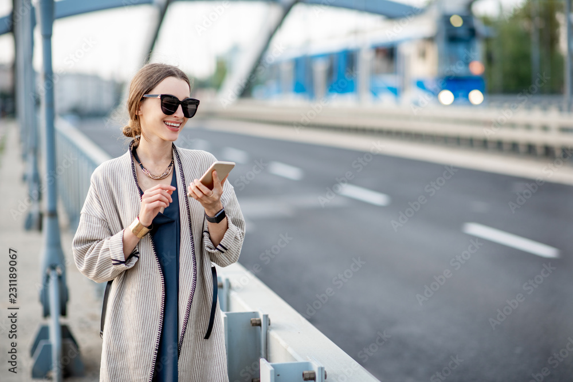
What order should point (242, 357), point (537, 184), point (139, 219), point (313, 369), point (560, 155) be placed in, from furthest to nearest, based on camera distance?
point (560, 155) > point (537, 184) > point (242, 357) > point (313, 369) > point (139, 219)

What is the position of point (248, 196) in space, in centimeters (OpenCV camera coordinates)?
(-66, 10, 1151)

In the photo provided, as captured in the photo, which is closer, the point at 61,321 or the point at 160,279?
the point at 160,279

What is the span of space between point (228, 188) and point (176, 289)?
0.35m

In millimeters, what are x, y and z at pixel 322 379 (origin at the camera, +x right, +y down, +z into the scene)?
(116, 613, 2129)

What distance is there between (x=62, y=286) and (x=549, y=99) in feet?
121

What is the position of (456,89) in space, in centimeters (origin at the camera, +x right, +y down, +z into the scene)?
(592, -356, 2291)

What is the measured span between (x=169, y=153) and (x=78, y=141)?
6126 millimetres

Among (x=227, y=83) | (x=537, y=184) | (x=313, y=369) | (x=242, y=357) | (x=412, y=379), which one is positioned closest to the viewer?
(x=313, y=369)

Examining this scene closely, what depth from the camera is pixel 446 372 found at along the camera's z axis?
13.5ft

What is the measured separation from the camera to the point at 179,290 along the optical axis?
195 centimetres

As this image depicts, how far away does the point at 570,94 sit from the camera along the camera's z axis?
1709 cm

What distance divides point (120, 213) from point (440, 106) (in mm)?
19616

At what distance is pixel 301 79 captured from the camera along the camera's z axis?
34.2 meters

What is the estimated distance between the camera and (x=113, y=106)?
50.1m

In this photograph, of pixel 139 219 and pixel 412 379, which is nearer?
pixel 139 219

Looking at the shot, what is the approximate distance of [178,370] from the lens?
199 cm

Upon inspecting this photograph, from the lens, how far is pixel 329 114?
25250 millimetres

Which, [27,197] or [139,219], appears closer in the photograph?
[139,219]

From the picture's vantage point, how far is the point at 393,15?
38156mm

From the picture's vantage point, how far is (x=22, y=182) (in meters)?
14.6

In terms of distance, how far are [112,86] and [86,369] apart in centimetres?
5404

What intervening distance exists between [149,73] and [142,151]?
237mm
